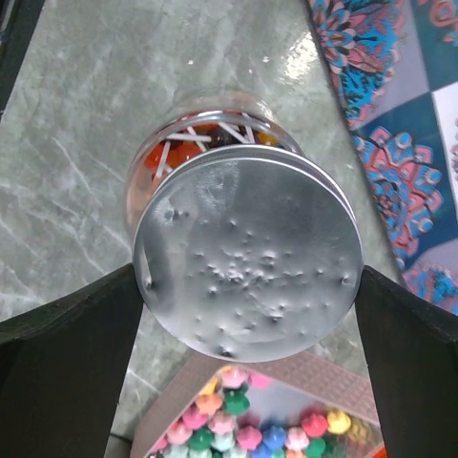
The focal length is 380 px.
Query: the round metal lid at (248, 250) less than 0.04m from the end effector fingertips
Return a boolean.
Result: true
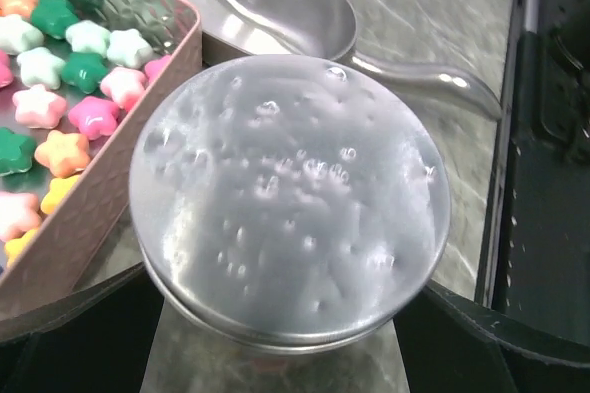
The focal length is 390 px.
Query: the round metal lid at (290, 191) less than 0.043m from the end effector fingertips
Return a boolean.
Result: false
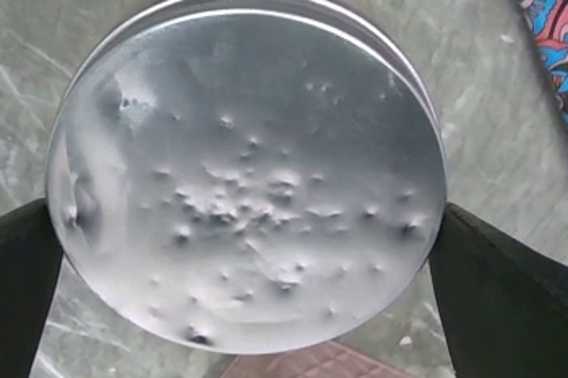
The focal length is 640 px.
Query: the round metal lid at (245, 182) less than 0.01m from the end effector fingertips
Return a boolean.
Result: false
